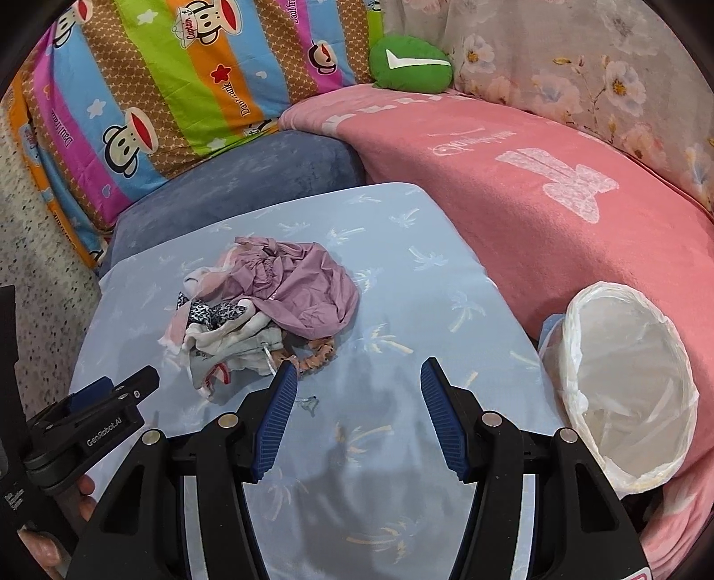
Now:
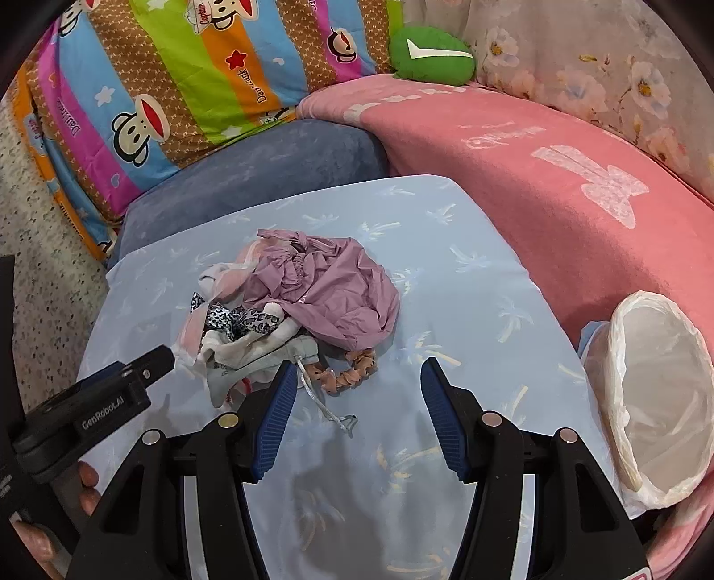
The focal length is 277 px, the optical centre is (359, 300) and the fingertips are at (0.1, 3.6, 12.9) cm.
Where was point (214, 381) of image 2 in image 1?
[195, 367]
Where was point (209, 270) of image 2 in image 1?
[193, 273]
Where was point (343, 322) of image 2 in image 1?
[306, 315]
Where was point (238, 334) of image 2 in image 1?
[216, 326]
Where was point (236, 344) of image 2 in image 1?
[214, 333]
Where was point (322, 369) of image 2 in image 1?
[287, 356]
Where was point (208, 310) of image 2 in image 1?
[191, 306]
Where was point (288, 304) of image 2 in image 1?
[259, 300]
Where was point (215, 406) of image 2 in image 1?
[196, 387]
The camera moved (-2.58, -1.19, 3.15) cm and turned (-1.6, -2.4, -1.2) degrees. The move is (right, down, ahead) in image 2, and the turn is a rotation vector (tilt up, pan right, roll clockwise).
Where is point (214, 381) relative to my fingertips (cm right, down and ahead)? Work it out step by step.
Match in image 1: (195, 367)
Lens distortion: large, but it mostly cancels out here
With the camera's turn undone = (195, 367) rotated by (1.6, 2.4, 1.2) degrees = (210, 354)
Shift in y = 354 − 381 = -27 px
Pixels from centre = 354 − 300 = 54 px
Depth = (focal length × move down − pixels from centre × move ahead) / shift = (277 × (-1.19) − 54 × 3.15) / (-27) = (-329.63 − 170.1) / (-27) = -499.73 / (-27) = 18.5 cm
Right of the camera ≈ -11.1 cm
Down from the camera ≈ 6.2 cm
Offset = (right, down, depth) − fingertips = (-11.1, 6.2, 18.5) − (0.1, 3.6, 12.9) = (-11.2, 2.6, 5.6) cm
If I closed now, would that point be between the fingertips? no
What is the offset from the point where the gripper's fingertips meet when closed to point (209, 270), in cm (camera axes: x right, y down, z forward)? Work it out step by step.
Match in image 1: (193, 273)
Lens distortion: too large to triangulate
Depth ≈ 23.4 cm
Right of the camera ≈ -14.1 cm
Down from the camera ≈ -2.9 cm
Offset = (right, down, depth) − fingertips = (-14.1, -2.9, 23.4) − (0.1, 3.6, 12.9) = (-14.2, -6.5, 10.5) cm
If I closed now, would that point be between the fingertips? no
